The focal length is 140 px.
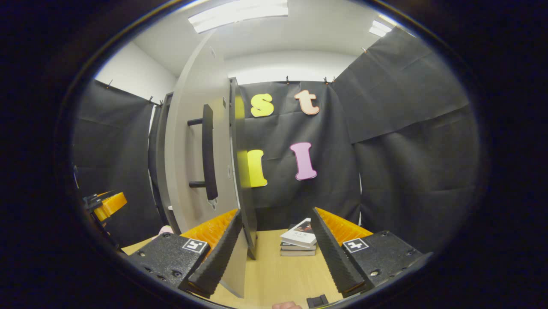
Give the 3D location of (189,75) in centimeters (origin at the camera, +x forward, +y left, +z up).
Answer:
(14.8, 13.7, 14.7)

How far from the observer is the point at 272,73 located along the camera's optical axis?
1.162 meters

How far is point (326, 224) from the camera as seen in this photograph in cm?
10.7

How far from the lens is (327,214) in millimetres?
125

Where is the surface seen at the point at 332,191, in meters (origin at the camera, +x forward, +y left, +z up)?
(0.935, -0.430, -0.289)

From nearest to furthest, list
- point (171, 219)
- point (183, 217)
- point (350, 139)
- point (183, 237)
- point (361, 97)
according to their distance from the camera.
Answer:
1. point (183, 237)
2. point (183, 217)
3. point (171, 219)
4. point (361, 97)
5. point (350, 139)

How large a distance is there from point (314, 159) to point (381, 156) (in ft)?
1.570

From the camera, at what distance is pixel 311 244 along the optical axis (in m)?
0.497

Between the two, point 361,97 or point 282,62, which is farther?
point 282,62

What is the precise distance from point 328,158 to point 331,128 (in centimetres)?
26.5

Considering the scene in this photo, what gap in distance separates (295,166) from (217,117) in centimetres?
72.2

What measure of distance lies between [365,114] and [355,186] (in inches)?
23.91

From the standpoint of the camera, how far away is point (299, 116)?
1.015 m

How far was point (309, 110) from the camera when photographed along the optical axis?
3.323 feet

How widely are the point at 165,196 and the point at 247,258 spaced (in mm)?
536

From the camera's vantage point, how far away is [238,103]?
0.601 m

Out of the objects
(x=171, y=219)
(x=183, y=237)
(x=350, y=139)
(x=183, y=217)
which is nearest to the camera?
(x=183, y=237)

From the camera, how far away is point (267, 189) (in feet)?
3.101

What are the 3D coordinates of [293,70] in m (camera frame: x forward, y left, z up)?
(1.151, -0.183, 1.031)

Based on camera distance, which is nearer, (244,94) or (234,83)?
(234,83)

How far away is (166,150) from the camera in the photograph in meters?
0.124

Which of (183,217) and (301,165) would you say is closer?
(183,217)

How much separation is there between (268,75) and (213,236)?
147.9 cm
